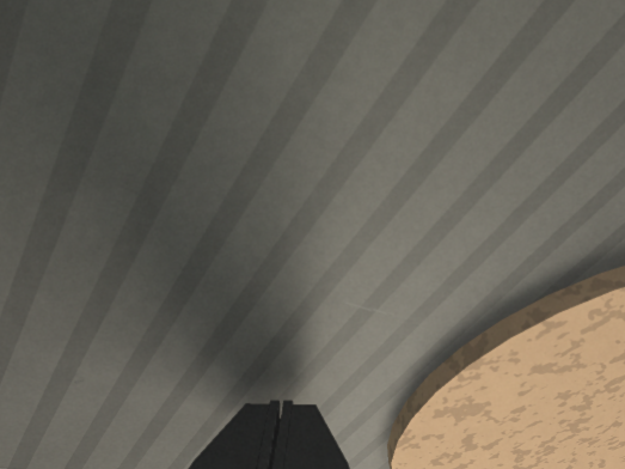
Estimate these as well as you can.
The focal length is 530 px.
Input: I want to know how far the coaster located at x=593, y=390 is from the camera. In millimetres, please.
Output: about 105 millimeters
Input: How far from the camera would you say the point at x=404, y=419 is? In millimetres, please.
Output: about 105 millimeters
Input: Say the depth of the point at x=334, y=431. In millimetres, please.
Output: about 109 millimeters
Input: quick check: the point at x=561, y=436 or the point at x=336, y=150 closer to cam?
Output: the point at x=336, y=150
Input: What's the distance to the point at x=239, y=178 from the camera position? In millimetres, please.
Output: about 65 millimeters
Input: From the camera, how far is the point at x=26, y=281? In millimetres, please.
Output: about 71 millimeters
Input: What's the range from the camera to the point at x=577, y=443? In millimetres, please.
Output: about 121 millimeters
